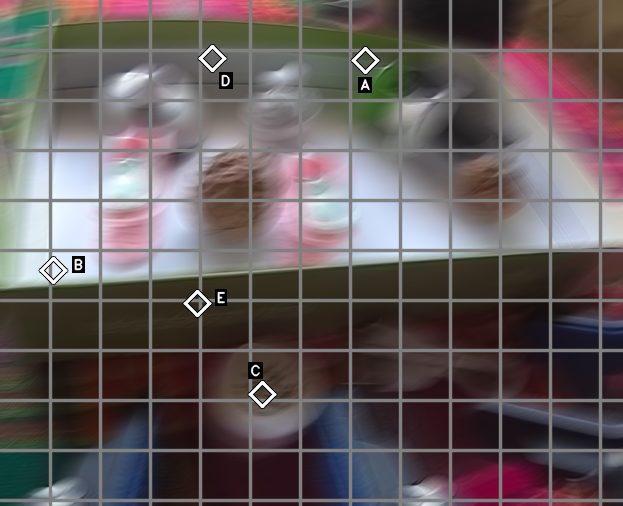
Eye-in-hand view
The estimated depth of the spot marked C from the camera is 0.11 meters.
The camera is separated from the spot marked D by 0.21 meters.
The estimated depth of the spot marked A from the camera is 0.24 meters.
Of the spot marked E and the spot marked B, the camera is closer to the spot marked E.
